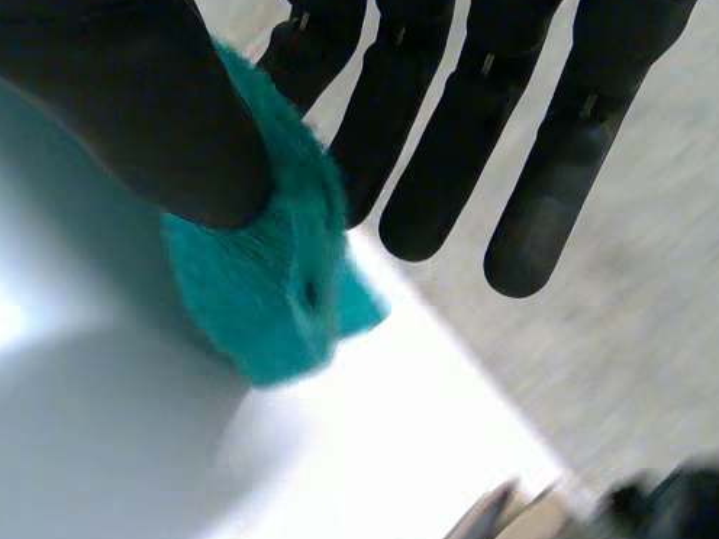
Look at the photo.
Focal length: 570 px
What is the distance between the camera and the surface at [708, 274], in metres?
Around 0.50 metres.
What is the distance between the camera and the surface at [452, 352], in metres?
Around 0.55 metres.
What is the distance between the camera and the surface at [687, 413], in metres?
Around 0.52 metres.
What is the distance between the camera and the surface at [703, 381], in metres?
Around 0.51 metres.
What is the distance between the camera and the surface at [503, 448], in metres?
Around 0.49 metres.
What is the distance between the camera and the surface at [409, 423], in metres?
Around 0.38 metres.
